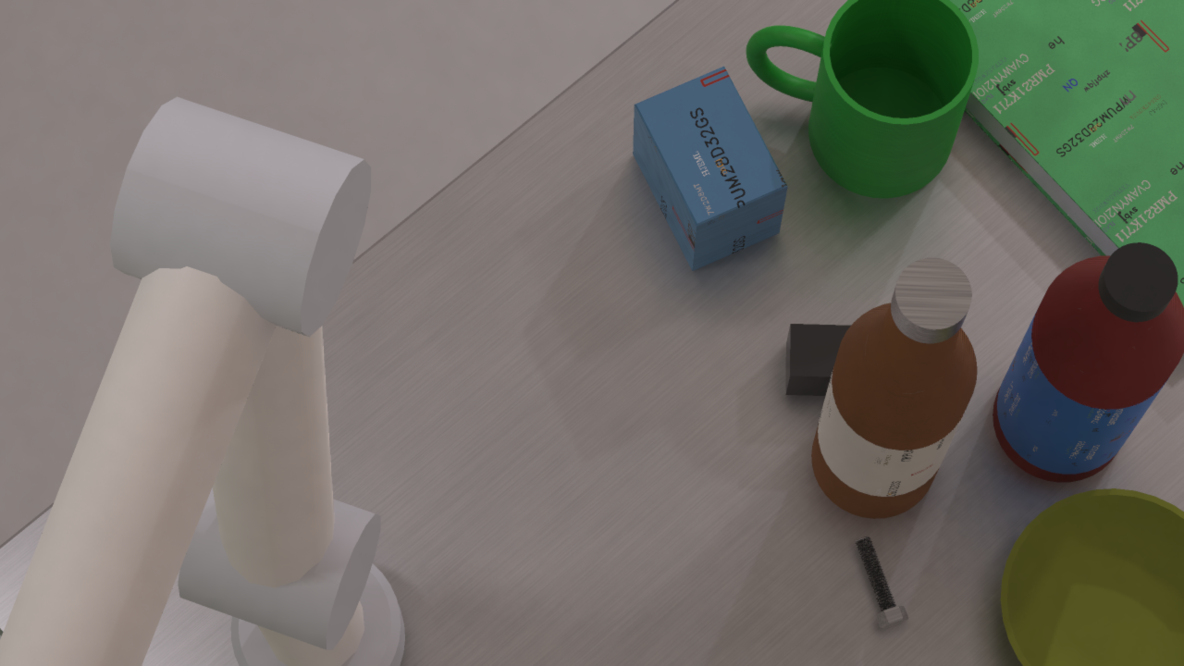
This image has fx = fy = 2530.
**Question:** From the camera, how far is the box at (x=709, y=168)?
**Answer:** Somewhere near 119.2cm.

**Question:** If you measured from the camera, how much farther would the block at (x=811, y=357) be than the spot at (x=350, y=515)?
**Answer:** That's about 18.2cm.

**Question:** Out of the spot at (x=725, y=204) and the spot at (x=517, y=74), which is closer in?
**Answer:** The nearer one is the spot at (x=725, y=204).

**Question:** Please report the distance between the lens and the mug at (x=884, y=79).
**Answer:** Looks like 127.0cm.

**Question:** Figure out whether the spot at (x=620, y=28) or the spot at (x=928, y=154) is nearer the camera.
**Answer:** The nearer one is the spot at (x=928, y=154).

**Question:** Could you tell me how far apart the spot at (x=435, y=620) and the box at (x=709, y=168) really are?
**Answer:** About 24.8cm apart.

